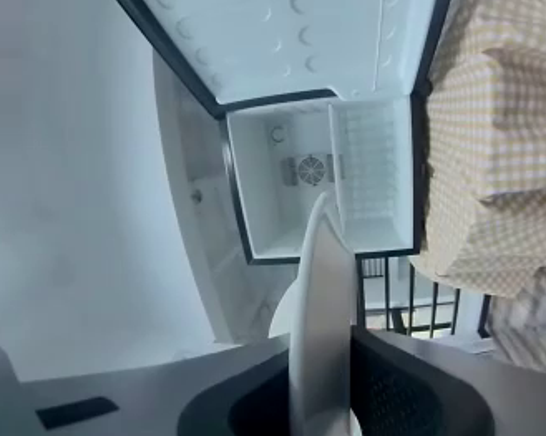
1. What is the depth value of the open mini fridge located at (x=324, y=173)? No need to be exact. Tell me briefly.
Depth: 75 cm.
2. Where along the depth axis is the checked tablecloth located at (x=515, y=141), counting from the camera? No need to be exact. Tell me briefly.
I'd say 22 cm.
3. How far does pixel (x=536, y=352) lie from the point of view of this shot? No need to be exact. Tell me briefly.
Roughly 76 cm.
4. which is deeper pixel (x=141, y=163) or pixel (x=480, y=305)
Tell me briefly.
Pixel (x=141, y=163) is deeper.
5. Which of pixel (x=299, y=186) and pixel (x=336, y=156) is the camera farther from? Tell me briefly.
Pixel (x=299, y=186).
